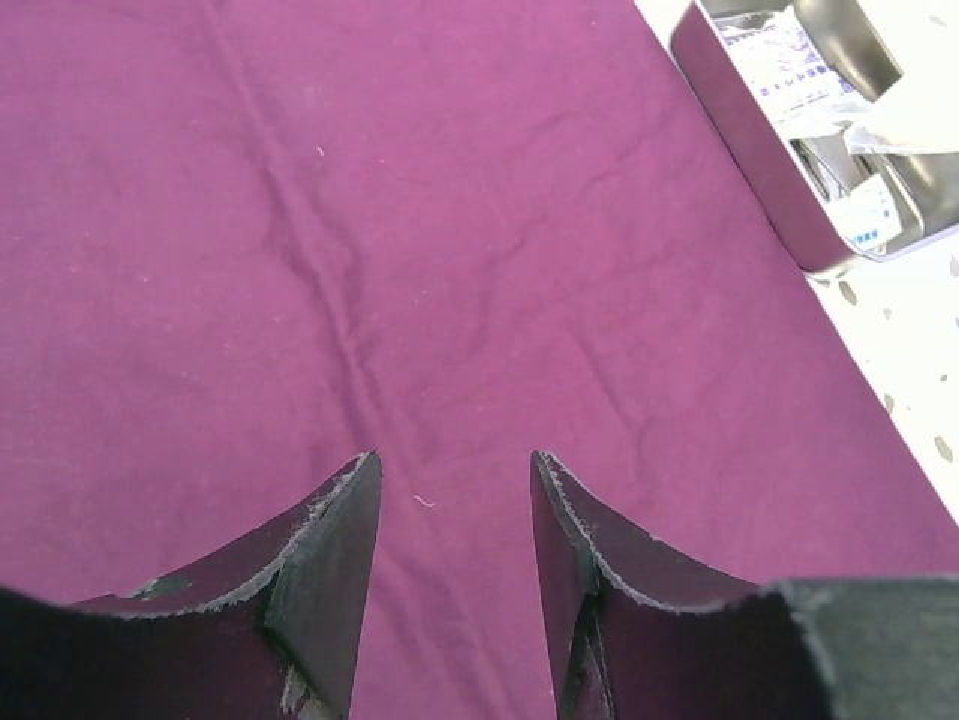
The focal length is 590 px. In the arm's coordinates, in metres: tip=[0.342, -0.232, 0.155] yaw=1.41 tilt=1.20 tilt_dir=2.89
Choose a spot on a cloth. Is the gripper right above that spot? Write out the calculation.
Cloth: at (454, 236)
Going straight down, the gripper lands at: (399, 514)
Gap right in the picture ~ 0.023 m
Gap up in the picture ~ 0.153 m
Picture right, in the arm's axes = (cos(yaw), sin(yaw)) = (cos(1.41), sin(1.41)) = (0.160, 0.987)
Picture up, in the arm's axes = (-sin(yaw), cos(yaw)) = (-0.987, 0.160)
Move = gap right * picture right + gap up * picture up = 0.023 * (0.160, 0.987) + 0.153 * (-0.987, 0.160) = (-0.147, 0.047) m
New position = tip + move = (0.342, -0.232) + (-0.147, 0.047) = (0.195, -0.185) m
Length of the move = sqrt((-0.147)**2 + 0.047**2) = 0.154 m
Lined up (within 0.02 m)? 0.154 >= 0.02, so no
